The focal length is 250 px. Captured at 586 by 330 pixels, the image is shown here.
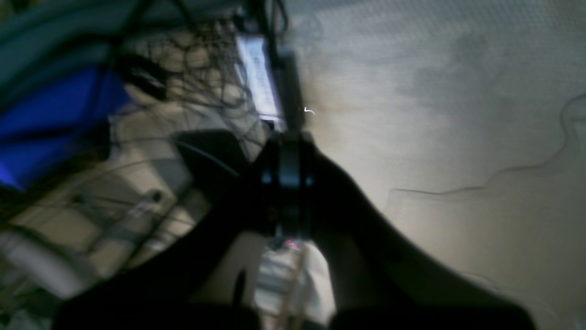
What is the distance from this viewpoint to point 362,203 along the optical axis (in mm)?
77
